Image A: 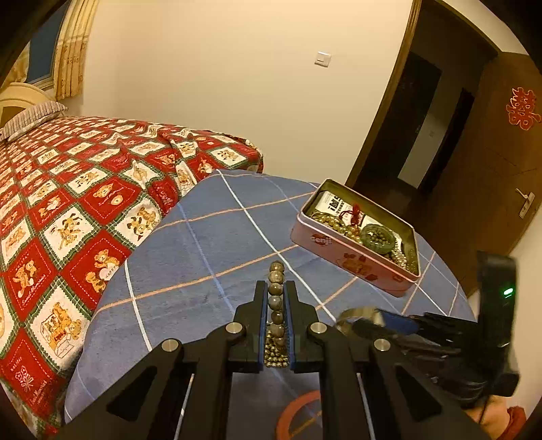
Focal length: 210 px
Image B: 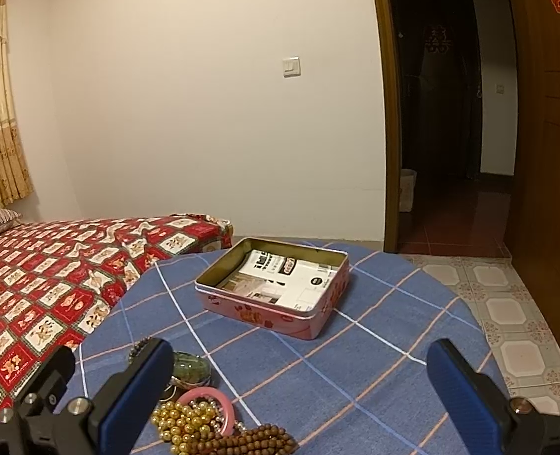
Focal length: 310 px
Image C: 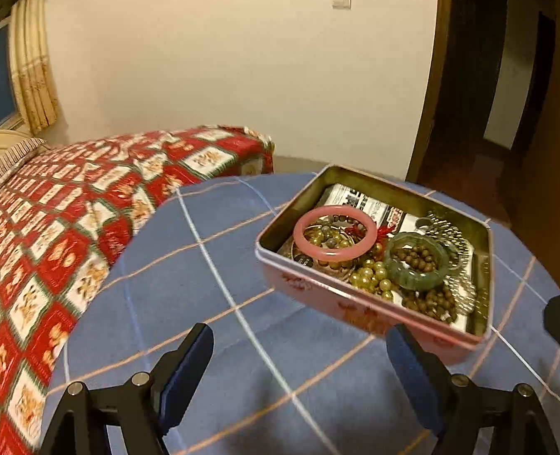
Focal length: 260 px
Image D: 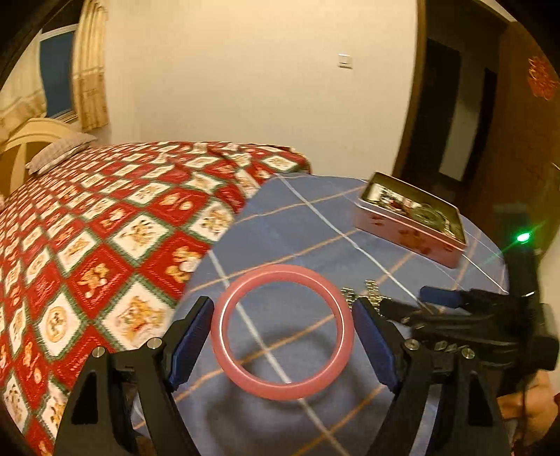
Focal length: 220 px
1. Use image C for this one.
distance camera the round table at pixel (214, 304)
Roughly 21.3 cm.
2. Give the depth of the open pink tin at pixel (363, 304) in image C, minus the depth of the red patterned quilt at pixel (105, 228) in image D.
-10.3 cm.
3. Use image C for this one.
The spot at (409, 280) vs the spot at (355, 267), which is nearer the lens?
The spot at (409, 280).
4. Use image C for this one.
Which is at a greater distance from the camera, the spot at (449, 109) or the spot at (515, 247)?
The spot at (449, 109).
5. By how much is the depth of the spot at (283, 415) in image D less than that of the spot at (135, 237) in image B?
61.8 cm.
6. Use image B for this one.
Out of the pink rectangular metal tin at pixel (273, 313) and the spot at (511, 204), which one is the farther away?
The spot at (511, 204).
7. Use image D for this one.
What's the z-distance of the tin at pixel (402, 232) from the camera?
Roughly 28.6 cm.
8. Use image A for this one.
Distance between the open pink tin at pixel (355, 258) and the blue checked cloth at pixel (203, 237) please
Roughly 19.7 cm.
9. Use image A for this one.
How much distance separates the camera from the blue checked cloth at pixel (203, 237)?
Roughly 24.8 cm.
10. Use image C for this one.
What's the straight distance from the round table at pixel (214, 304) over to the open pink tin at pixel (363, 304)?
Roughly 12.7 cm.
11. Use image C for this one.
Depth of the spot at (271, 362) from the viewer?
Roughly 17.2 cm.
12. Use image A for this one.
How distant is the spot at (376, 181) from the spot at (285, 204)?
Roughly 277.6 cm.
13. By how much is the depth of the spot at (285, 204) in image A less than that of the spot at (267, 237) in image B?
146.1 cm.
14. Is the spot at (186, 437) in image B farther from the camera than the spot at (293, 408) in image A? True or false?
True.
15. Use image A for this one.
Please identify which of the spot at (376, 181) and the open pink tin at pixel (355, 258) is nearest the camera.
The open pink tin at pixel (355, 258).
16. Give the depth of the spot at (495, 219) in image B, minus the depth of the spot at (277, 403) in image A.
180.4 cm.
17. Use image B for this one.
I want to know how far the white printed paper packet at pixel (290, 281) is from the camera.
Roughly 49.1 cm.
